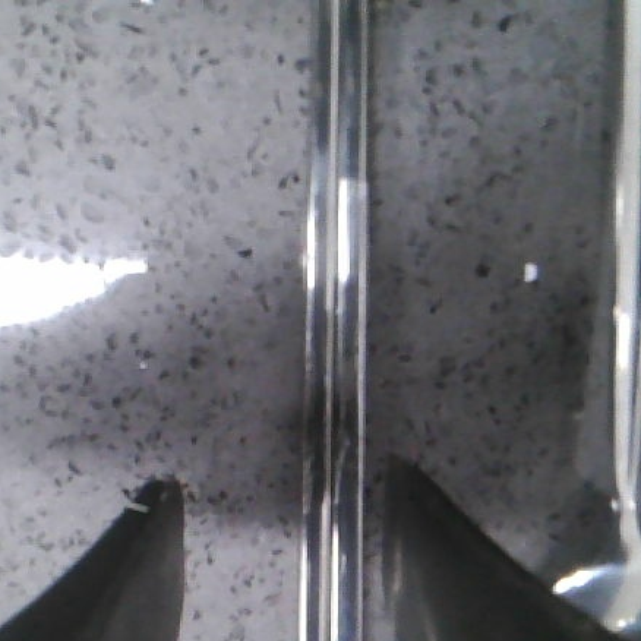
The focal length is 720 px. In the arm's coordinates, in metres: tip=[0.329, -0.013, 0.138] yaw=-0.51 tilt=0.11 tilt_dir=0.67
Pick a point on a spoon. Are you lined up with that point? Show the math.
Spoon: pixel (638, 593)
Where the gripper would land: (286, 468)
Error right in the picture ≈ 0.073 m
Error up in the picture ≈ -0.032 m
Picture right, in the arm's axes = (cos(yaw), sin(yaw)) = (cos(-0.51), sin(-0.51)) = (0.873, -0.488)
Picture up, in the arm's axes = (-sin(yaw), cos(yaw)) = (0.488, 0.873)
Move = error right × picture right + error up × picture up = 0.073 × (0.873, -0.488) + (-0.032) × (0.488, 0.873) = (0.048, -0.064) m
New position = tip + move = (0.329, -0.013) + (0.048, -0.064) = (0.377, -0.077) m
Length of the move = √(0.048² + (-0.064)²) = 0.080 m
Lined up (within 0.02 m)? 0.080 ≥ 0.02, so no
